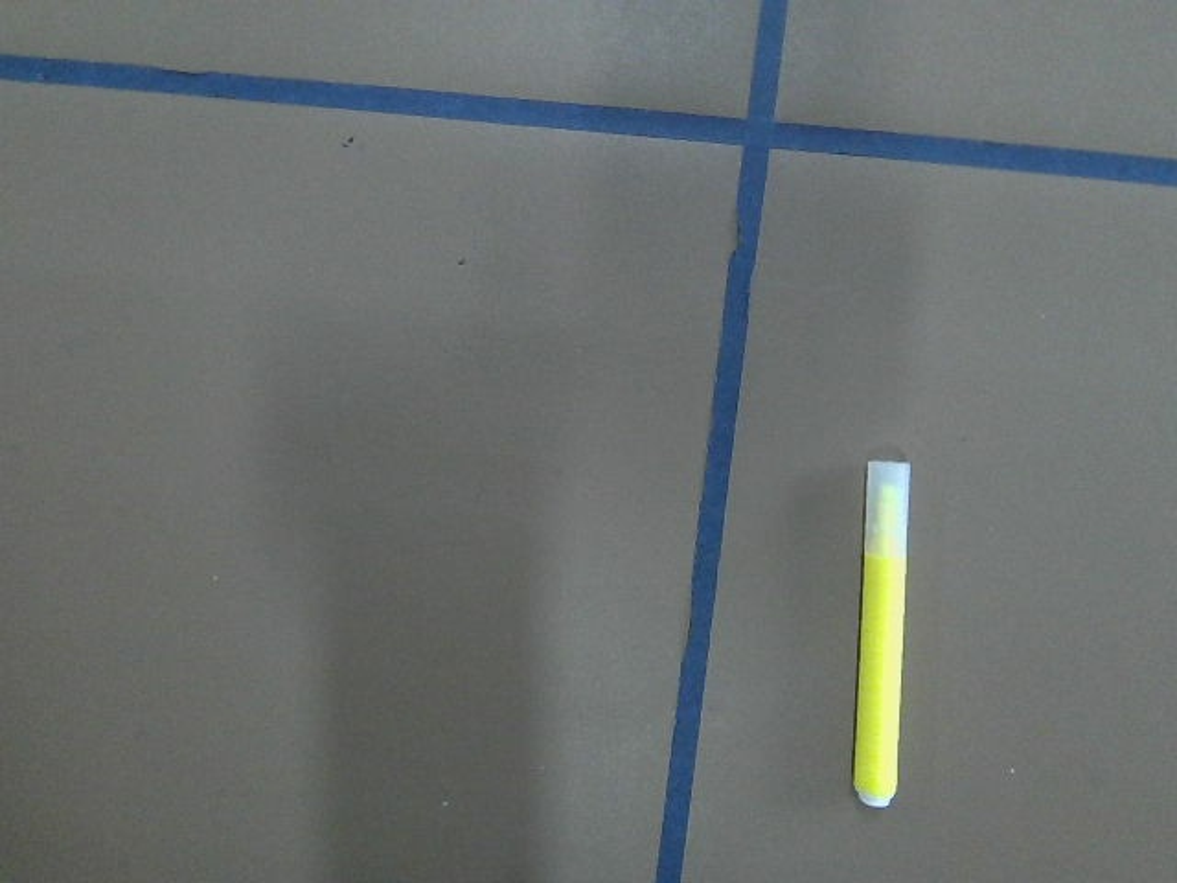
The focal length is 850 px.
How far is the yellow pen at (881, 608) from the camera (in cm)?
33.5
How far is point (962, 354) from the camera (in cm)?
32.8
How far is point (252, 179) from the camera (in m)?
0.339
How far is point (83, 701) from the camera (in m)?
0.353
